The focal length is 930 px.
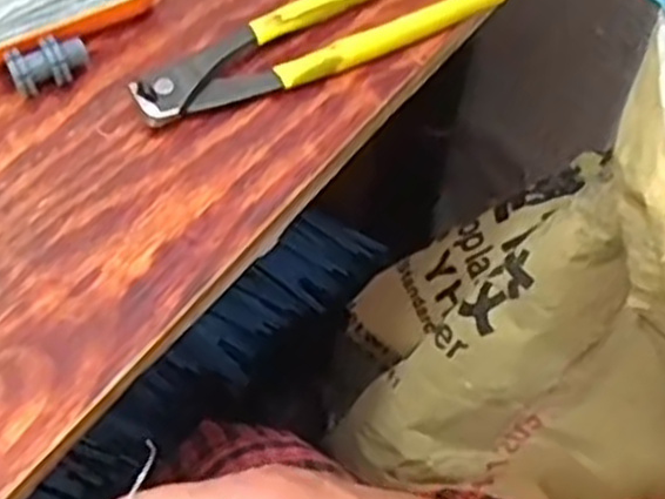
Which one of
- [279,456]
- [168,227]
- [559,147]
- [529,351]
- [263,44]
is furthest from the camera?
[559,147]

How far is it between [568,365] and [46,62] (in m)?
0.511

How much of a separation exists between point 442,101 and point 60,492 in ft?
2.187

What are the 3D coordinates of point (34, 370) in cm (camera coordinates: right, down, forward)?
(-12.5, 5.1, 39.3)

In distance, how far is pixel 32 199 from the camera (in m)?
0.437

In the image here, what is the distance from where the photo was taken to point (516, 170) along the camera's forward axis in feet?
4.044

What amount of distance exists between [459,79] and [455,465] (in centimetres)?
51.3

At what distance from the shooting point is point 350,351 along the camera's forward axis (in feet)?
3.543

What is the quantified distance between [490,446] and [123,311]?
57.8 centimetres

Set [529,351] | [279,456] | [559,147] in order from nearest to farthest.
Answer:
[279,456] < [529,351] < [559,147]

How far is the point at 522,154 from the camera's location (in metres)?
1.210

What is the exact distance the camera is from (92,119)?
465mm

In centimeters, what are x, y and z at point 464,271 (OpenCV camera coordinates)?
(12.9, 2.2, 90.9)

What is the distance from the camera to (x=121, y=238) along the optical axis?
427mm

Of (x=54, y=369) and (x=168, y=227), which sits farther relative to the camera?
(x=168, y=227)

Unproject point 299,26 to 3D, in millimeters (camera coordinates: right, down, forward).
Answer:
(-17, -117, 487)

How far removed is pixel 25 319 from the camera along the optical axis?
404 mm

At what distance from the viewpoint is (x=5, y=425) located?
0.380 metres

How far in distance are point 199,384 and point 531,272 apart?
1.444 ft

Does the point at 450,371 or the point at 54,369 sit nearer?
the point at 54,369

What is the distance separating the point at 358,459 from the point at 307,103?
21.06 inches

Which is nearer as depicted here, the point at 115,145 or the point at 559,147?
the point at 115,145

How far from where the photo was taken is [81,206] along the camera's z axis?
0.433 m
